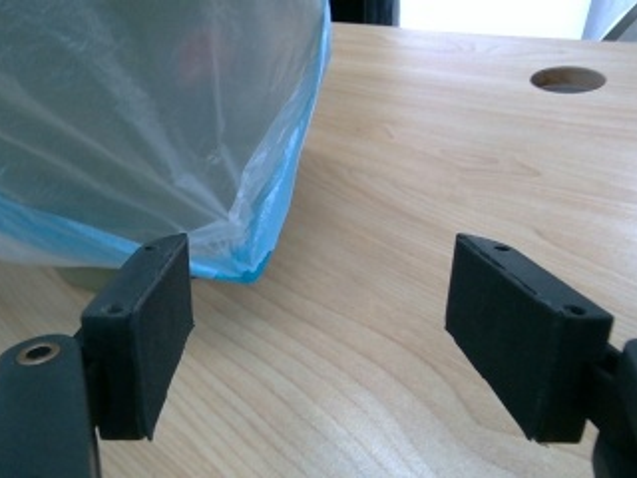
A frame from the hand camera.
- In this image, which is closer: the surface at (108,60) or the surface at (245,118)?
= surface at (108,60)
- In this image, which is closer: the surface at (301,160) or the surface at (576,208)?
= surface at (576,208)
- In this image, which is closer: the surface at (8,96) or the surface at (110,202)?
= surface at (8,96)
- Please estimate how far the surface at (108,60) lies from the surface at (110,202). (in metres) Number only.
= 0.058
